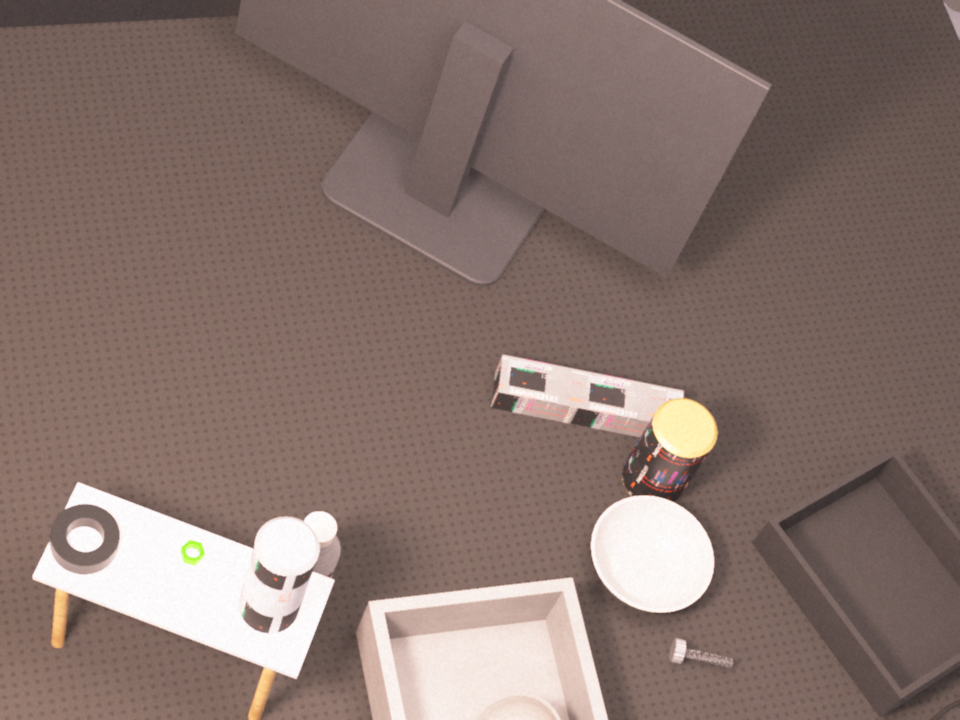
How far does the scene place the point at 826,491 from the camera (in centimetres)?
208.2

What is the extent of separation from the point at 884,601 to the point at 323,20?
82.9 cm

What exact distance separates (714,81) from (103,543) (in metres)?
0.697

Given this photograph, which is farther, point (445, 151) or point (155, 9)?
point (155, 9)

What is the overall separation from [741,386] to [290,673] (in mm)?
663

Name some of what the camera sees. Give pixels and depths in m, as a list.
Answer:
- bowl (652, 554): 2.060 m
- box (577, 396): 2.096 m

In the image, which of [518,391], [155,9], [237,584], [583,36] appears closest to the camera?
[237,584]

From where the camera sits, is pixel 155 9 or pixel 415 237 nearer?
pixel 415 237

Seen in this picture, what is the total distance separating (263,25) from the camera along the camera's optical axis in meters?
2.153

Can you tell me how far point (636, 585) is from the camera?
203.8 cm

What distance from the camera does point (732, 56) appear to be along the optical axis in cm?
242.0

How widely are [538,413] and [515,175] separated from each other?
0.252m

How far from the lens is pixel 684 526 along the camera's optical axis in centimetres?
205.7

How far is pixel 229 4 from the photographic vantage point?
3204mm

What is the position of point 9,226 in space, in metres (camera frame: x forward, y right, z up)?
(2.096, -0.483, 0.137)

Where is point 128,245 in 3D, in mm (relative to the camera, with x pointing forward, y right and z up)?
(2115, -364, 119)

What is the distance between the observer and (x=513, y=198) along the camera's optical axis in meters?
2.236

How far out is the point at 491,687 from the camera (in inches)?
76.86
